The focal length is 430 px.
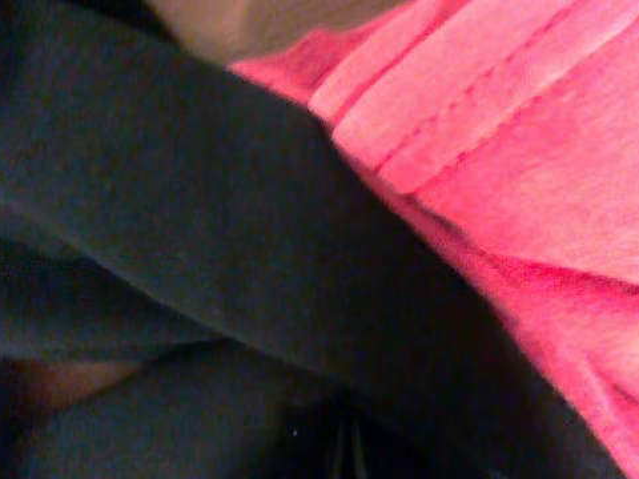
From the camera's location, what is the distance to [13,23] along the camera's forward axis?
0.370 feet

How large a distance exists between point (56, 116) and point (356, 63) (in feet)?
0.247

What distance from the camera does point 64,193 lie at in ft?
0.360

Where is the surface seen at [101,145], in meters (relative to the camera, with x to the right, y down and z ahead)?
(-0.053, -0.023, 0.109)

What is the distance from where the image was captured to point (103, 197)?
0.109 meters

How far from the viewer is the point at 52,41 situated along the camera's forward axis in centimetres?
11.2

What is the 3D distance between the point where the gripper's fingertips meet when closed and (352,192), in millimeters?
47

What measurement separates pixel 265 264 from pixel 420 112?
0.167 ft

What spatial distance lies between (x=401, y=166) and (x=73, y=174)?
0.080m

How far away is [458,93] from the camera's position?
0.098 meters

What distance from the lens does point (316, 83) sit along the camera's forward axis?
0.103 m

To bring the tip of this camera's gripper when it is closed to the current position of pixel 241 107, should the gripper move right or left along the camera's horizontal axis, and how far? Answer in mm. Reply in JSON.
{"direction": "left", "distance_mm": 25}

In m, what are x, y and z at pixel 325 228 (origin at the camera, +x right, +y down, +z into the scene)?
(0.002, -0.003, 0.104)

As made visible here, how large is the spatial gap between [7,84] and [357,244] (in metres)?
0.096

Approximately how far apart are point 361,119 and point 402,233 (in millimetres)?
29

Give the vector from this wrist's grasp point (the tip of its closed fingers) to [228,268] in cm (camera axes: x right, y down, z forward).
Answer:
(-2.7, -2.8, 1.1)

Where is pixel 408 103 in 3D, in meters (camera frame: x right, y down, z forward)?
(0.021, -0.032, 0.099)

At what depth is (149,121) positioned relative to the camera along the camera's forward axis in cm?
10.9

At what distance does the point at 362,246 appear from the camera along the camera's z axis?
103 mm

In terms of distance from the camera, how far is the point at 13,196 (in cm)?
11.0

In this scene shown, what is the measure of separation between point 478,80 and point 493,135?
1.3 cm
